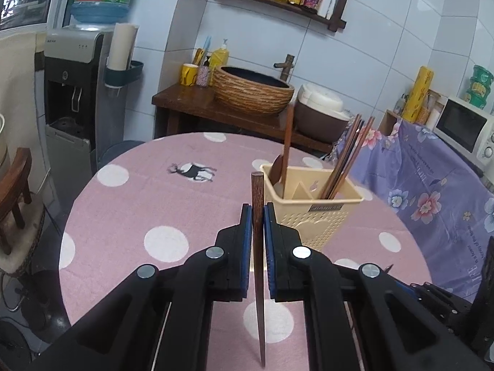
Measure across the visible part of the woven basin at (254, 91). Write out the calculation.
Actual size ≈ 36.2 cm
Edges: (209, 81), (288, 103)
Size in pixels = √((288 − 209)² + (103 − 81)²) = 82 px
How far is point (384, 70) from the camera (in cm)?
119.1
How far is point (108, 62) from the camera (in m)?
0.611
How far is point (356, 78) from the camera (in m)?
1.228
